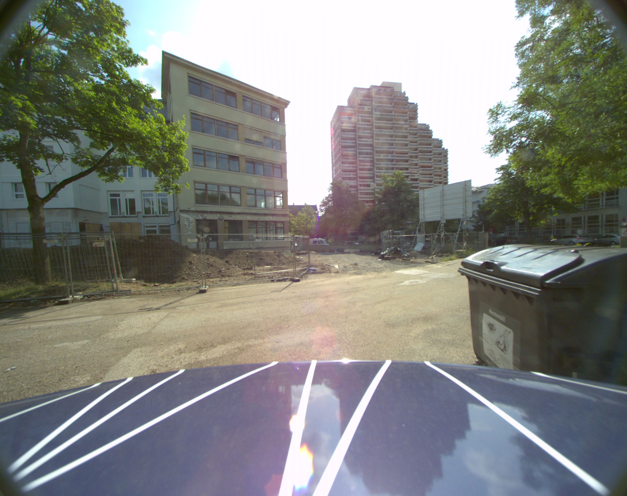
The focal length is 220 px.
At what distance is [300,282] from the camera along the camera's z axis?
31.4 ft

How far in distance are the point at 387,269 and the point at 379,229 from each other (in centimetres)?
4271

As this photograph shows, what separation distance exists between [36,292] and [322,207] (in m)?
35.9

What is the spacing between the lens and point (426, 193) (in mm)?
23322

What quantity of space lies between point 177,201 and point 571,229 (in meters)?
58.2

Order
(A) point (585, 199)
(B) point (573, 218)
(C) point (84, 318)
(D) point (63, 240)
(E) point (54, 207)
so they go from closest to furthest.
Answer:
(C) point (84, 318)
(D) point (63, 240)
(A) point (585, 199)
(E) point (54, 207)
(B) point (573, 218)

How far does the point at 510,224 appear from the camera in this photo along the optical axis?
38043 millimetres

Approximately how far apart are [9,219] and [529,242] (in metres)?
72.3

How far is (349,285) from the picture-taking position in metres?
8.75

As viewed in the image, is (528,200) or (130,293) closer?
(130,293)

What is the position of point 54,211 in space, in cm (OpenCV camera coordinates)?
(-2782, -411, 2354)

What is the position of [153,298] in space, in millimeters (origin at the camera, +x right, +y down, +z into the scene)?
(-5281, 1578, 7237)

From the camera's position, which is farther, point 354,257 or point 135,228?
point 135,228

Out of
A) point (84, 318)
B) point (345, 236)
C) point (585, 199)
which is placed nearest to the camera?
point (84, 318)

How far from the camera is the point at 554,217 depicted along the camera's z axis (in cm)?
3099

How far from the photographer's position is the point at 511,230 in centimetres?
3574

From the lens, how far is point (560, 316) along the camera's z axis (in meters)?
1.40

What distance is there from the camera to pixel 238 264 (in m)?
15.3

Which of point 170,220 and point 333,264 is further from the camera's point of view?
point 170,220

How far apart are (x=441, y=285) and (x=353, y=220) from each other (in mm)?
29481

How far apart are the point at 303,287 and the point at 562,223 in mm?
49933

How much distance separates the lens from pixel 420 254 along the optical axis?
2161 cm

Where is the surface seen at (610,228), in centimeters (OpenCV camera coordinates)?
(4154, -312, 3094)
